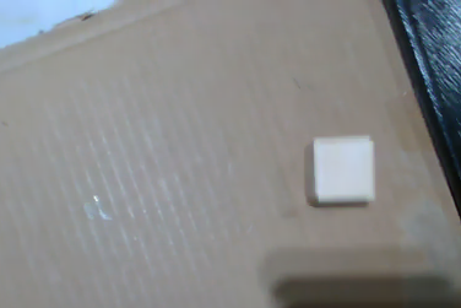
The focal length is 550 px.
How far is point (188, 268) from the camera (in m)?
0.316
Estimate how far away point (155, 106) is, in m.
0.317
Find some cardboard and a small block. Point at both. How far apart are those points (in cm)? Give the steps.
Cardboard: pixel (55, 222), depth ≈ 31.7 cm
Small block: pixel (345, 185), depth ≈ 28.4 cm
Offset in the image plane ≈ 15.7 cm
Depth offset = 31.7 - 28.4 = 3.3 cm
Total distance = √(offset in the image plane² + depth offset²) = √(15.7² + 3.3²) = 16.0 cm
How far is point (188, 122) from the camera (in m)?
0.317
